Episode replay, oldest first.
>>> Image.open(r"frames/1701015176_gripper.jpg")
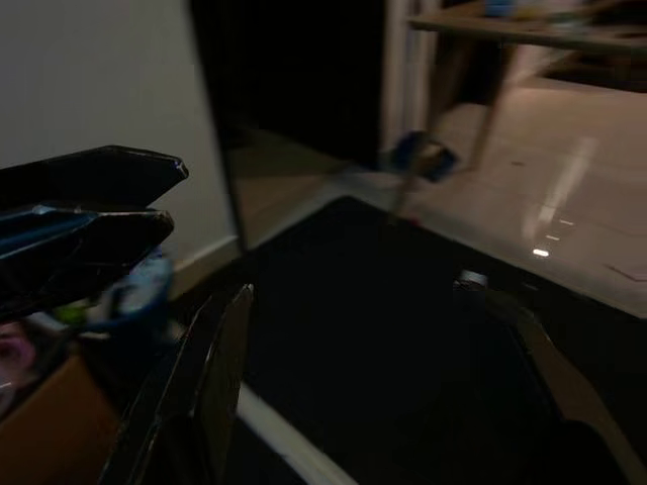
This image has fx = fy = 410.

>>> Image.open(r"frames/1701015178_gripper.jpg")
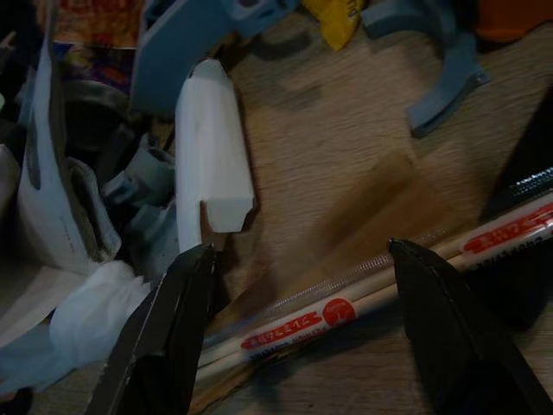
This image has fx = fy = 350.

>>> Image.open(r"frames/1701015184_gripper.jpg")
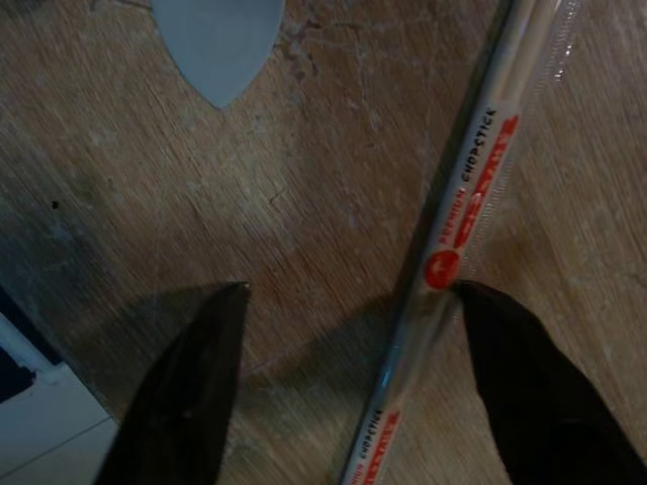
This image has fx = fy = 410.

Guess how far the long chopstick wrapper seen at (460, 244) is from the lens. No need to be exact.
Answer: 0.10m
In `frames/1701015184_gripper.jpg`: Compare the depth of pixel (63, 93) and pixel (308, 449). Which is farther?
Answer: pixel (308, 449)
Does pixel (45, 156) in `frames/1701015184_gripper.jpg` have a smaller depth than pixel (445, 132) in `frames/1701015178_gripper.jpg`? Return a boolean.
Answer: true
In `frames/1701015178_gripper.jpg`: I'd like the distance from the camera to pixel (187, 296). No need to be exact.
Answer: 0.08m
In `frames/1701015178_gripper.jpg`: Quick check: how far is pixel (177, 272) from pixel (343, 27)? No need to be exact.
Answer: 0.14m
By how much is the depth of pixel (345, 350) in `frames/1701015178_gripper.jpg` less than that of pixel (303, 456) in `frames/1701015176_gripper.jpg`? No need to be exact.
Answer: 0.67m
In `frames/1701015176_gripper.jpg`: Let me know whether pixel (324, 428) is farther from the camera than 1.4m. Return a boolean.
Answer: false
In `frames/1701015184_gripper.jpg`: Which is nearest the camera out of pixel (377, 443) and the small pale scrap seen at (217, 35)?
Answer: the small pale scrap seen at (217, 35)
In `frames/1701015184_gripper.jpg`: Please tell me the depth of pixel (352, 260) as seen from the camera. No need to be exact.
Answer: 0.11m
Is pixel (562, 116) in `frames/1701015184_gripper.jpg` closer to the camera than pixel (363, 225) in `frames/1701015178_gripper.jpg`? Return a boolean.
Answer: true
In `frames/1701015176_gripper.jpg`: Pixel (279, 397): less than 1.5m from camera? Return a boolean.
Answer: true
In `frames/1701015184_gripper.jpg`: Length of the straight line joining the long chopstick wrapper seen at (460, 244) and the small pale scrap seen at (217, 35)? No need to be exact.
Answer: 0.07m
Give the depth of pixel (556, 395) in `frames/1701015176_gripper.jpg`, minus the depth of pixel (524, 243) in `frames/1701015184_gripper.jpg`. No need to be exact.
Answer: -0.04m
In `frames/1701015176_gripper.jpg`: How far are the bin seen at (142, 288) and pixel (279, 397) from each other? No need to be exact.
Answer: 0.41m
